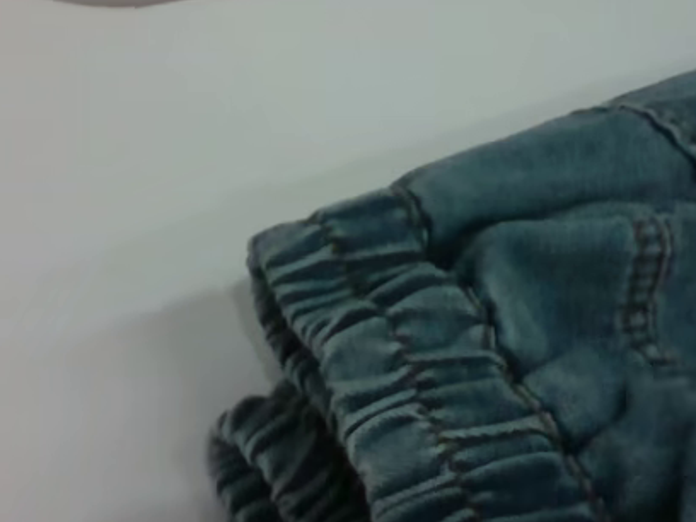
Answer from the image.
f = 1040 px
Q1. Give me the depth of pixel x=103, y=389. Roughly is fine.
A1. Roughly 254mm

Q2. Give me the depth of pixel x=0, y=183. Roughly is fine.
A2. Roughly 291mm

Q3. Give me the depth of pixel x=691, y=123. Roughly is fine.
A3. Roughly 270mm

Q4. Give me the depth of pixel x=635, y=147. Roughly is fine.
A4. Roughly 262mm

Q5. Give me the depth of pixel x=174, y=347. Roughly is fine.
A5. Roughly 262mm

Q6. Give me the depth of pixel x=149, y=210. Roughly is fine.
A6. Roughly 288mm

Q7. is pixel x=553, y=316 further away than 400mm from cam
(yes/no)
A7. No

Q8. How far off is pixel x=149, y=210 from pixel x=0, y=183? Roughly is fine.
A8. Roughly 43mm

